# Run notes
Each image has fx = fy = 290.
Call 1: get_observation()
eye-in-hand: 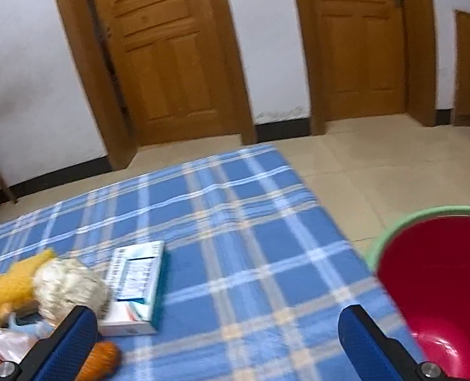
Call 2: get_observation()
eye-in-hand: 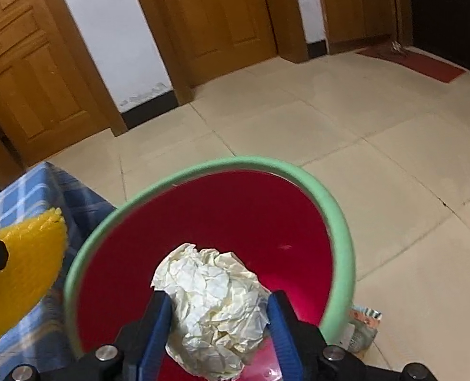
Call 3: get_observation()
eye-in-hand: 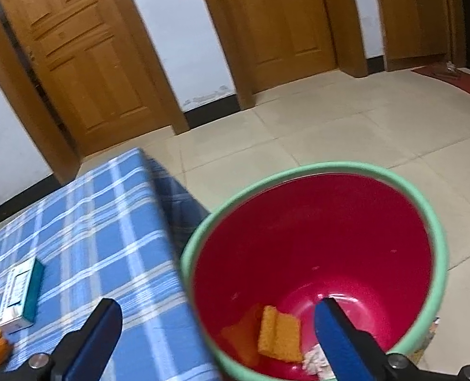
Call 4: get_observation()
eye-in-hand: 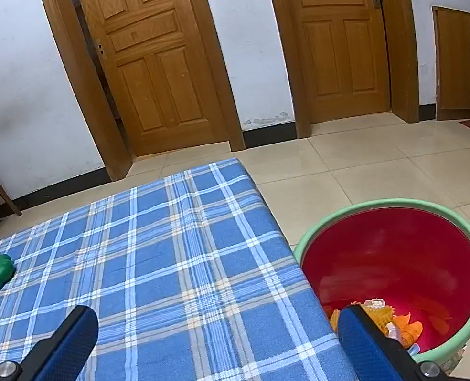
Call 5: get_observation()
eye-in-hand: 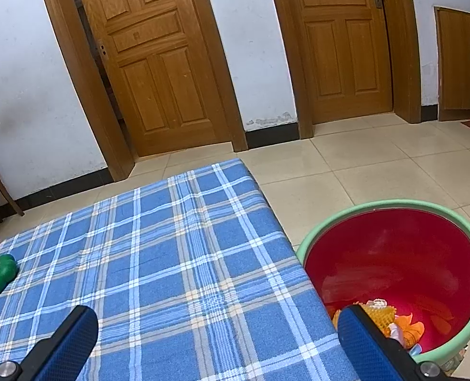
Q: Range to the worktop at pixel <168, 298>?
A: Roughly 28.7cm
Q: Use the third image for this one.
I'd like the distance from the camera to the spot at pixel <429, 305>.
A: Roughly 16.3cm
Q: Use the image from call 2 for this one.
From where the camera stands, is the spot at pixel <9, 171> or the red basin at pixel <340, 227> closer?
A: The red basin at pixel <340, 227>
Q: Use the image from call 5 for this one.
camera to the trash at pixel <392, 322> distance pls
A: Roughly 39.2cm
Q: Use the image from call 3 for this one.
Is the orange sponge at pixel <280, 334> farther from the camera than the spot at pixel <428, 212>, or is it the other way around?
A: The orange sponge at pixel <280, 334>
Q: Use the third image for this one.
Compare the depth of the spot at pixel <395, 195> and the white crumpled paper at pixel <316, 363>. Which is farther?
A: The white crumpled paper at pixel <316, 363>
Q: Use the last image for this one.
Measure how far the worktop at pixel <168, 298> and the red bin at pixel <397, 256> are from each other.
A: Roughly 34.6cm
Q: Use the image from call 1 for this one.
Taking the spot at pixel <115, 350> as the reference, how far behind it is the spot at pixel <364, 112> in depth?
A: Roughly 180.9cm
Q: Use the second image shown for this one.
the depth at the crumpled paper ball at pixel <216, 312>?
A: Roughly 10.7cm
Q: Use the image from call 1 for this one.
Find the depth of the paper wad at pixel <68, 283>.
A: Roughly 15.9cm
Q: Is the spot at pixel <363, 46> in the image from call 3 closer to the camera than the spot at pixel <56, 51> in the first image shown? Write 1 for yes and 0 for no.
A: 0
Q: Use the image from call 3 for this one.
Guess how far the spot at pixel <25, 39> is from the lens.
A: Roughly 144.5cm
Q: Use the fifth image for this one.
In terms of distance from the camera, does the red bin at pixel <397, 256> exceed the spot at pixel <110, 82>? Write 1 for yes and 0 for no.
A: 0
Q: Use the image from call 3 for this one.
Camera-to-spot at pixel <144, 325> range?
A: Roughly 19.7cm
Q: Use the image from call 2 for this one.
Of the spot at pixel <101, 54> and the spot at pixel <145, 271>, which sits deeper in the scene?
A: The spot at pixel <101, 54>
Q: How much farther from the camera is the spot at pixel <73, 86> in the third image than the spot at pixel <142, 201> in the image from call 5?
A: 124.8cm
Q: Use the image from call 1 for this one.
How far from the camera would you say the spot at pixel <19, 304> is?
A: Roughly 17.8cm
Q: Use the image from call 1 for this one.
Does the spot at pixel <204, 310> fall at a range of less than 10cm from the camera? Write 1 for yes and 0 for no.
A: 0
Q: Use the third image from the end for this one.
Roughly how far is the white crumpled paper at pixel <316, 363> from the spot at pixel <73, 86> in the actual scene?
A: Roughly 210.0cm
